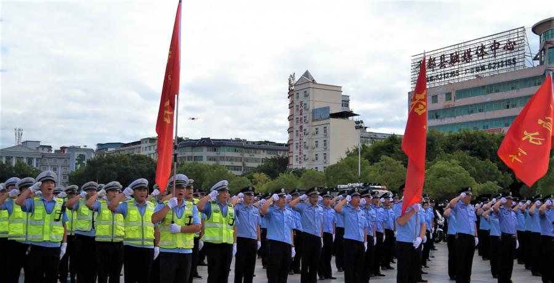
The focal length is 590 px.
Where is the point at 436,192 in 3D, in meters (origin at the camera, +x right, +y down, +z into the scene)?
(9.55, 3.07, 35.50)

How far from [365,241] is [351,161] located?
39843mm

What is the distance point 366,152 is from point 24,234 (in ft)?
158

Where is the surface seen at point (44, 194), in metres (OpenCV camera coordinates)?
(-3.63, 0.83, 9.26)

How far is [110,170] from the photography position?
79.6 meters

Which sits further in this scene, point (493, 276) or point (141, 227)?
point (493, 276)

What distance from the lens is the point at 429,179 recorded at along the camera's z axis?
36.4 meters

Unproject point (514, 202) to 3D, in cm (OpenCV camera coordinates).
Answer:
(620, 158, 1552)

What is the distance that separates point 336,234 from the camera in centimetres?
1561

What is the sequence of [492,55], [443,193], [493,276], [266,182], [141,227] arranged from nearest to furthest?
[141,227] → [493,276] → [443,193] → [492,55] → [266,182]

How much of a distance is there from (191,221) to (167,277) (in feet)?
2.65

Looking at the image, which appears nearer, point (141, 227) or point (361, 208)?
point (141, 227)

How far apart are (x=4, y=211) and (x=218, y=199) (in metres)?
3.88

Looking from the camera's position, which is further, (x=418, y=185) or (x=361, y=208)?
(x=361, y=208)

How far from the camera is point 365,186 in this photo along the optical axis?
23.8 metres

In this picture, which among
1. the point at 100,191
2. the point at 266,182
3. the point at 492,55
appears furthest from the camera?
the point at 266,182

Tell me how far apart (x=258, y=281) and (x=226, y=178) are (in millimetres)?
66433

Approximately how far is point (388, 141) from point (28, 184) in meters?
46.4

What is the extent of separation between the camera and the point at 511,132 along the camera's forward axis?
12.9m

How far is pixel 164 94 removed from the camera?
27.2 feet

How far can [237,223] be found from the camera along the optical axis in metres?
10.4

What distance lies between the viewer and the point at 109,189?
371 inches

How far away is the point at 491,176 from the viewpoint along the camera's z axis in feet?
135
